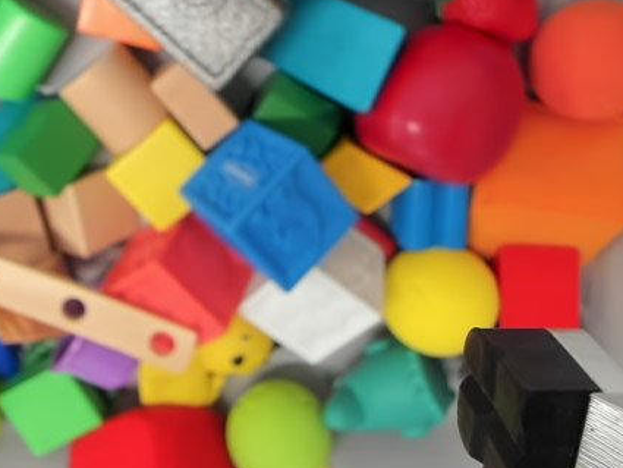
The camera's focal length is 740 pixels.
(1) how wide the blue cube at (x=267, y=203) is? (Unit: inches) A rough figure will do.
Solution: 3 in.
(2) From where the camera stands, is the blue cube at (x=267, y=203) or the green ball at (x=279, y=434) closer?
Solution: The blue cube.
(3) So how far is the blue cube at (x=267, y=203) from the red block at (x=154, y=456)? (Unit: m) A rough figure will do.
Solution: 0.17 m.
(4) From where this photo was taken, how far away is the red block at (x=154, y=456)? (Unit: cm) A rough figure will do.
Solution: 41 cm.
